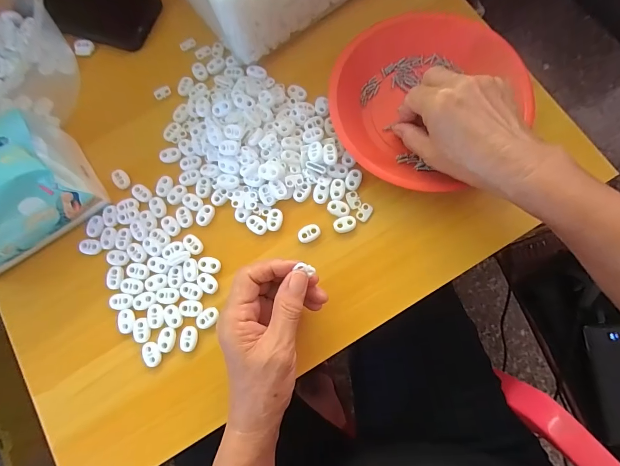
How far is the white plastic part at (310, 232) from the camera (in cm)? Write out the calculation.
Edges: (297, 233), (320, 233)
True size ≈ 2.3 cm
Size in pixels = 320 − 297 = 23 px
Focal length ≈ 340 px
Depth = focal length × true size ÷ size in pixels = 340 × 2.3 ÷ 23 = 34.0 cm
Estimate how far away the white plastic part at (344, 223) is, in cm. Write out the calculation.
Edges: (332, 224), (356, 224)
True size ≈ 2.3 cm
Size in pixels = 356 − 332 = 24 px
Depth = focal length × true size ÷ size in pixels = 340 × 2.3 ÷ 24 = 32.6 cm
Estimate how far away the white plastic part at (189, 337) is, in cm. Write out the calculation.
Edges: (188, 325), (188, 352)
True size ≈ 2.5 cm
Size in pixels = 352 − 325 = 27 px
Depth = focal length × true size ÷ size in pixels = 340 × 2.5 ÷ 27 = 31.5 cm
